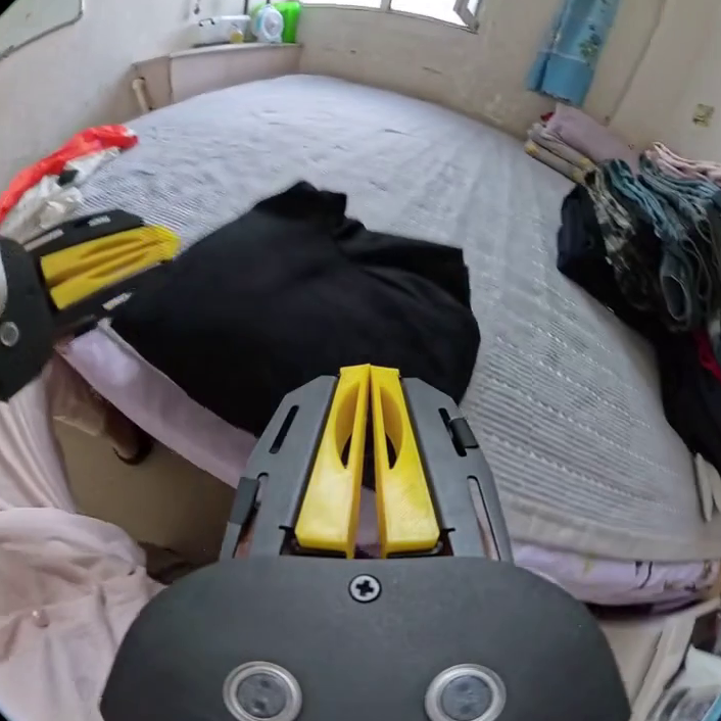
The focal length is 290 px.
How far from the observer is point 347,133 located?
67.6 cm

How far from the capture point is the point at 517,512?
226mm

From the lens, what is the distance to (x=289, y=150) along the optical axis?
54.2 centimetres

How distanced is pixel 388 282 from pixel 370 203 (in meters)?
0.265

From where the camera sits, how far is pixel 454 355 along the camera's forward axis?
0.249 meters

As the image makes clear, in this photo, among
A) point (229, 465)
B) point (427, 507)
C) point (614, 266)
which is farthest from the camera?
point (614, 266)

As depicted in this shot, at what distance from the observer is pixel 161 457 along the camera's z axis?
592mm

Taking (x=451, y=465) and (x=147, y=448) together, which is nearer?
(x=451, y=465)

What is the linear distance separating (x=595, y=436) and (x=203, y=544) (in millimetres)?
765

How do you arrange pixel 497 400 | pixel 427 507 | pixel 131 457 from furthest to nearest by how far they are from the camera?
pixel 131 457, pixel 497 400, pixel 427 507

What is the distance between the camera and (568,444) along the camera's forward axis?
27.1cm

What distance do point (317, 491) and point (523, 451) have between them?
10.57 inches

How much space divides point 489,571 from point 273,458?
6.1cm

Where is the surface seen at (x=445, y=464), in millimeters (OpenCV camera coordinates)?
(23, 28, 73)

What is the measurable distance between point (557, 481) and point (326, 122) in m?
1.051

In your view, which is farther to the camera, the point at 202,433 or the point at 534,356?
the point at 534,356

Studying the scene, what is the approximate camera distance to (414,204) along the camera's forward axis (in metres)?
0.485

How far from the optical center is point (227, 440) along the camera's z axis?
0.228m

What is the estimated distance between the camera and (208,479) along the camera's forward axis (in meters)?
0.594

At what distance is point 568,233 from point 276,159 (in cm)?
64.7

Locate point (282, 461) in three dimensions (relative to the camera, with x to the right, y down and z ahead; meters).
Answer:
(-0.022, 0.028, 0.075)

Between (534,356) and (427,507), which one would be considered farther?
(534,356)

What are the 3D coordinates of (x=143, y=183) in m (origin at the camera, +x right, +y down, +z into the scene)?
(-0.427, -0.345, 0.402)
